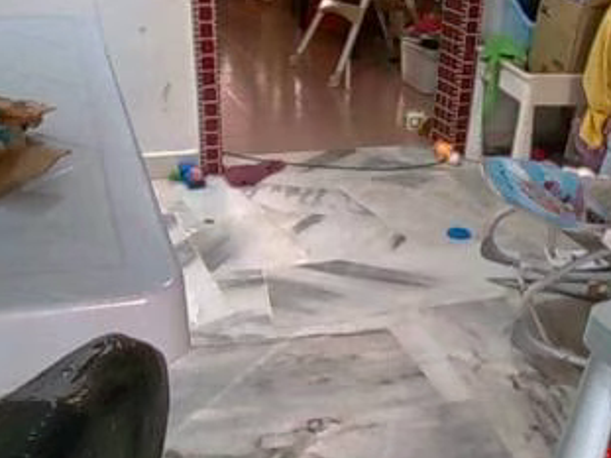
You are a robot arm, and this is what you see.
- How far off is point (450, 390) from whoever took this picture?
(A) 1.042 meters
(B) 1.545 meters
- (B)
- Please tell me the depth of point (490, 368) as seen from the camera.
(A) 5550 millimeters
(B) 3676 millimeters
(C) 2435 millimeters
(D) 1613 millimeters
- (D)
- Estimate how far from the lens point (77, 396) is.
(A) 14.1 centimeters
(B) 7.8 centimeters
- (B)
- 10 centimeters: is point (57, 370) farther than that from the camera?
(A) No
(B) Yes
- (A)
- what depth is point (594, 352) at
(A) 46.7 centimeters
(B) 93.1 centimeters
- (B)
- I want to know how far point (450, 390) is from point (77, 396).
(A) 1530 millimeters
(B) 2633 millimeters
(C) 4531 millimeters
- (A)
